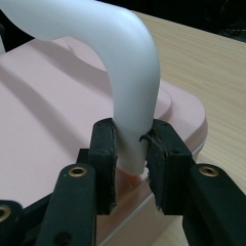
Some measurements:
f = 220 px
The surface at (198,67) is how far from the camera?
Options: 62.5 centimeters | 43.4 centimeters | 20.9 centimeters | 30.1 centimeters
43.4 centimeters
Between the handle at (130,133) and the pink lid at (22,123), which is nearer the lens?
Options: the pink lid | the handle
the handle
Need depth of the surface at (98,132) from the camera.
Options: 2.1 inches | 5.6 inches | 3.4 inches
3.4 inches
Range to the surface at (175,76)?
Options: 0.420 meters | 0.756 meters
0.420 meters
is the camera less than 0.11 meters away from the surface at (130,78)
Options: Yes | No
Yes
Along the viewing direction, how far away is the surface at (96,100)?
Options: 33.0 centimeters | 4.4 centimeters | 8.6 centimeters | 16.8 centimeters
16.8 centimeters
